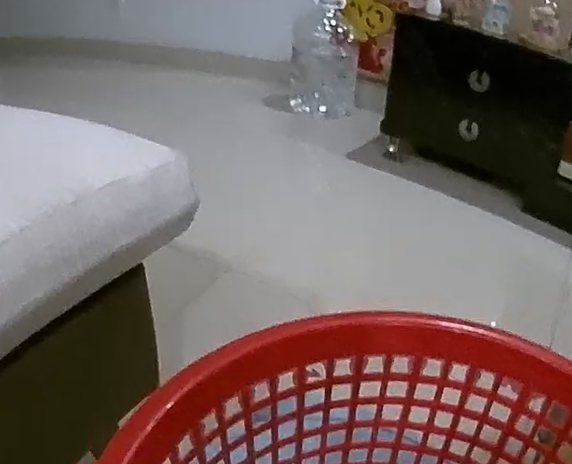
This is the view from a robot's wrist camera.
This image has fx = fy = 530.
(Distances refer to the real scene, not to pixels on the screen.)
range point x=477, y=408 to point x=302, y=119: 160.6 centimeters.
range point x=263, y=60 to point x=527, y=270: 144.3 centimeters.
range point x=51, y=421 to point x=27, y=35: 311.5 centimeters.
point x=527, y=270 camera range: 111.0 centimeters.
